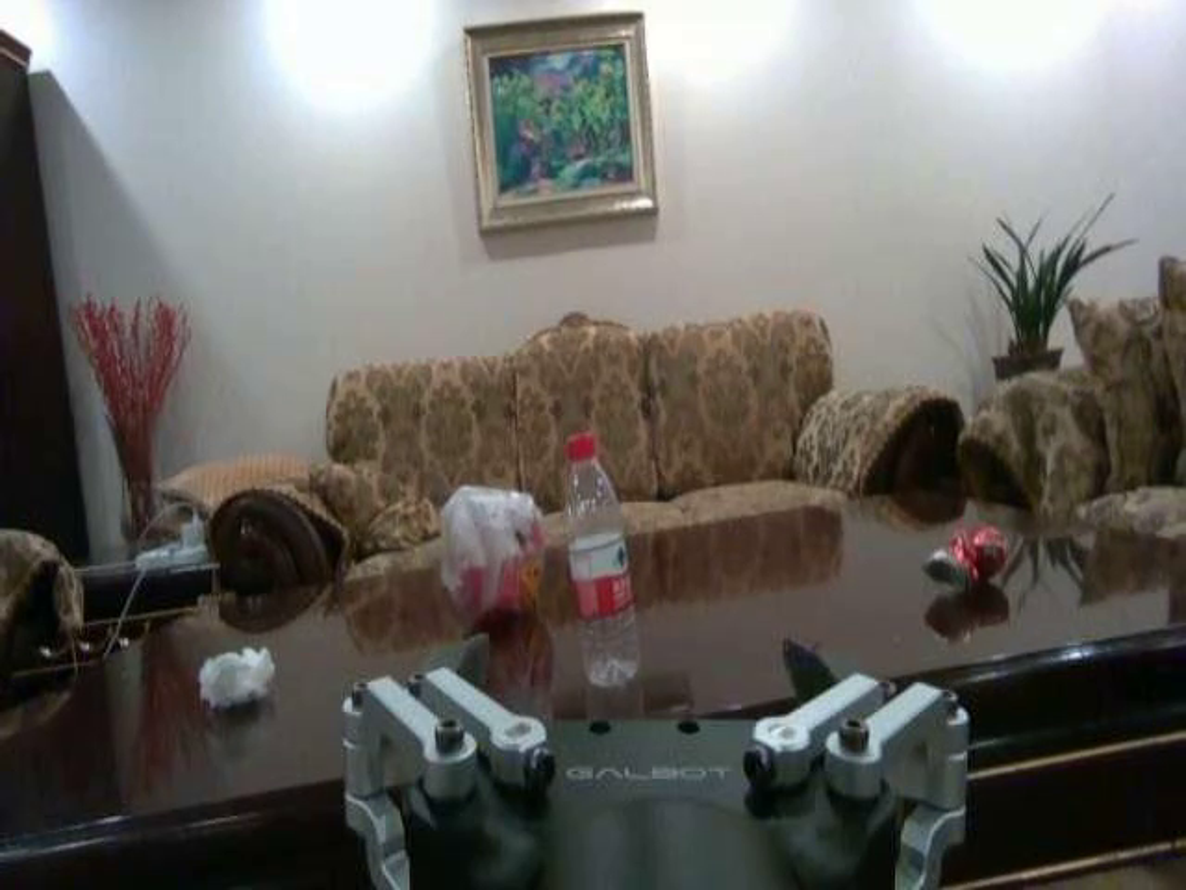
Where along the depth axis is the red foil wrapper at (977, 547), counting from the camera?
78.9 cm.
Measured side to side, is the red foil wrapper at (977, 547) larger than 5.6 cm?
Yes.
